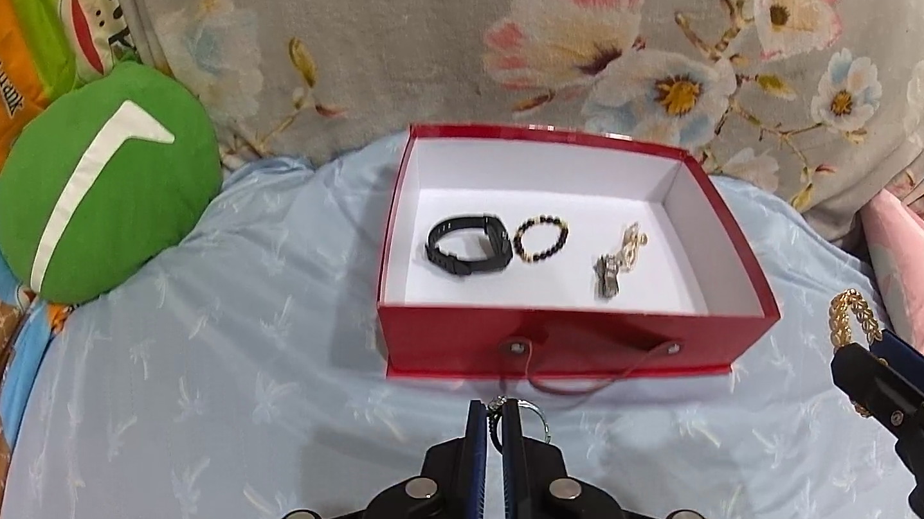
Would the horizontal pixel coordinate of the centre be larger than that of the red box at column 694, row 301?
No.
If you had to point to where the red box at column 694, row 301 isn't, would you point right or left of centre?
Left.
